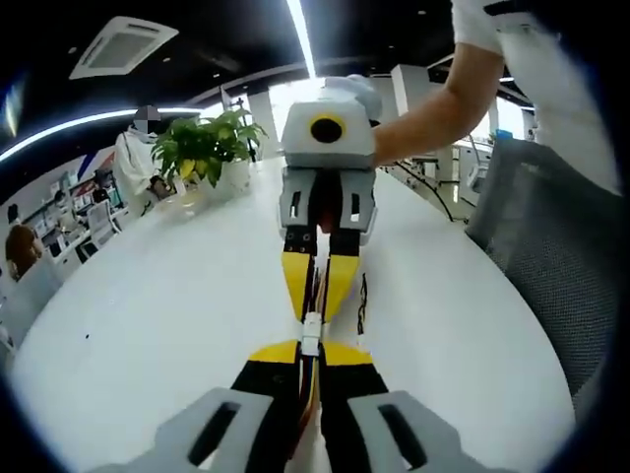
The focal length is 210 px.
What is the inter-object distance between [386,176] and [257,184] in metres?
0.466

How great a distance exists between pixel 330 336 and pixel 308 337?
4.8 cm

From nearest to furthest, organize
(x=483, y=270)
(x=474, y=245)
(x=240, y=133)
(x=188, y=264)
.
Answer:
(x=483, y=270) < (x=474, y=245) < (x=188, y=264) < (x=240, y=133)

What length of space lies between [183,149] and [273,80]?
5302mm

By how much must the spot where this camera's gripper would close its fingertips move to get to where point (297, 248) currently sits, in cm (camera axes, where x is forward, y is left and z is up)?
(2.5, 0.9, 4.8)

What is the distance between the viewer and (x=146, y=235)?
0.521 m

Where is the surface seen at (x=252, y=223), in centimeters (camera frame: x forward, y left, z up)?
(40.9, 12.4, 4.4)

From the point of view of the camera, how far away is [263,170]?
3.588 feet

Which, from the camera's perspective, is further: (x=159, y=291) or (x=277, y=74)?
(x=277, y=74)

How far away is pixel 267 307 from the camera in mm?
200

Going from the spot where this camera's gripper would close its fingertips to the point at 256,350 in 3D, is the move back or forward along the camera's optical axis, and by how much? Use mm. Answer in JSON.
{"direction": "forward", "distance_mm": 32}

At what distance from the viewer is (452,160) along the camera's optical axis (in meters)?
2.904

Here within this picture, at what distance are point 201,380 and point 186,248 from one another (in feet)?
0.983

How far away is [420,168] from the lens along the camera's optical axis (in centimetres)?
304.1

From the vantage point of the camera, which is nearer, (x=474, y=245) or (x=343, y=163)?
(x=343, y=163)

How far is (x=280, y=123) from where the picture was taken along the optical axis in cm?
455.1

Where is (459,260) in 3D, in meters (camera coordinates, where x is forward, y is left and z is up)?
(0.210, -0.179, -0.019)

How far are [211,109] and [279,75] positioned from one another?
79.68 inches

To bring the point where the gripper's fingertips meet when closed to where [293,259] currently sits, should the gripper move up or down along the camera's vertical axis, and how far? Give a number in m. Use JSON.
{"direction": "up", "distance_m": 0.040}

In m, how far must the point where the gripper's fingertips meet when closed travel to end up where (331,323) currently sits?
0.055

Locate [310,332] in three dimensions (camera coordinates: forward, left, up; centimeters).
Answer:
(12.3, 0.2, -5.5)

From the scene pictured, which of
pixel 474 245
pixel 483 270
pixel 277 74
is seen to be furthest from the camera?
pixel 277 74

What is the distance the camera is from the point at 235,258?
0.973 feet

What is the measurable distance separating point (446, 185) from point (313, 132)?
3830 millimetres

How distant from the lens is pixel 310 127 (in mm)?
137

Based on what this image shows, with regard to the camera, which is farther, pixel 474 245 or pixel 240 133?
pixel 240 133

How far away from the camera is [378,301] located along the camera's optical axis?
18.6 centimetres
